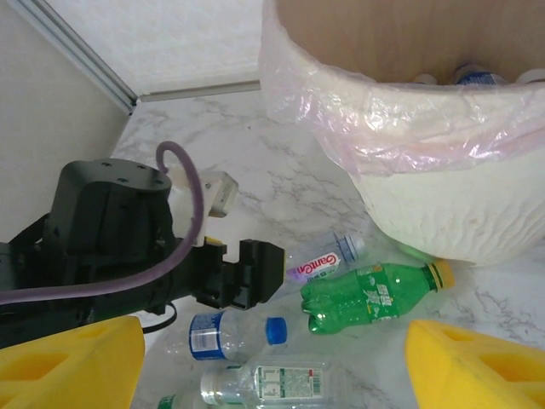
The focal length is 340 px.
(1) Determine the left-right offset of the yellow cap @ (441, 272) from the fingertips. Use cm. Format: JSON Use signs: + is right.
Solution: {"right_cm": 17.4}
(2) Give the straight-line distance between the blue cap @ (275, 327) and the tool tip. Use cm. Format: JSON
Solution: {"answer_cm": 31.5}
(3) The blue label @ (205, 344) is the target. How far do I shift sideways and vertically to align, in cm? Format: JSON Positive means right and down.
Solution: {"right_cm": -8.1, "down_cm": 23.9}
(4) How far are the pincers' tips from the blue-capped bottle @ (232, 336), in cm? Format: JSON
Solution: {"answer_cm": 32.2}
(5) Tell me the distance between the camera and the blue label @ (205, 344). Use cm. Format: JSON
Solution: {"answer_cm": 39.3}
